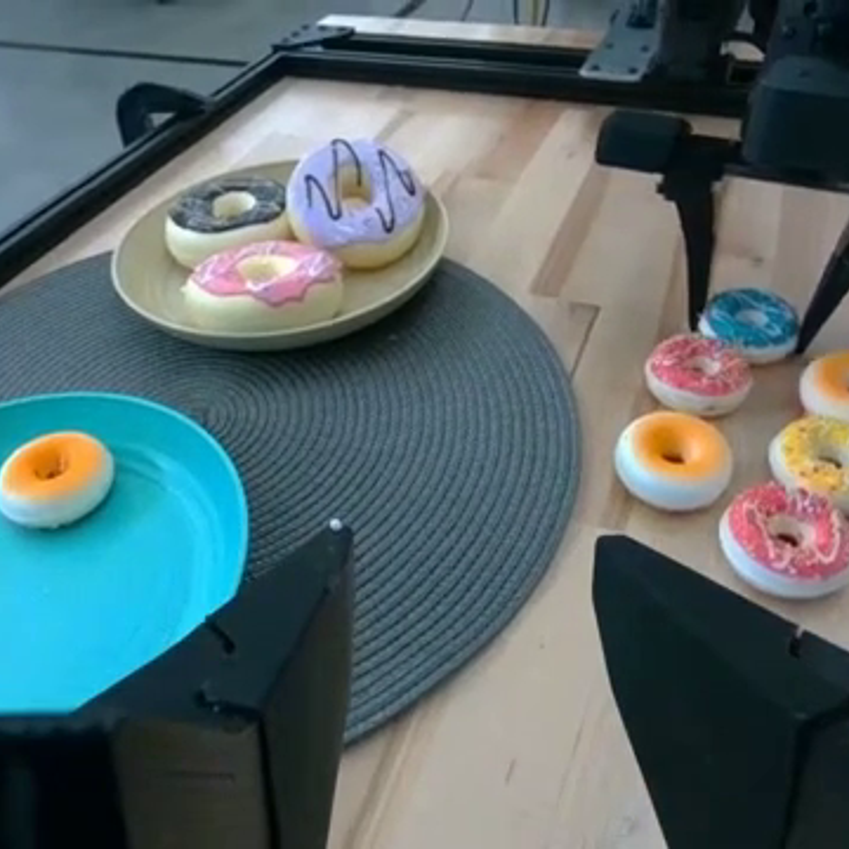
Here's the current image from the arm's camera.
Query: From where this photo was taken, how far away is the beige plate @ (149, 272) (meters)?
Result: 0.45 m.
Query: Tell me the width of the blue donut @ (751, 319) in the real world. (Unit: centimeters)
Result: 5 cm.
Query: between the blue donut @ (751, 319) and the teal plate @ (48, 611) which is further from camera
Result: The blue donut.
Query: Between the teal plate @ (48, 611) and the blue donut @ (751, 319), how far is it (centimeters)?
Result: 35 cm.
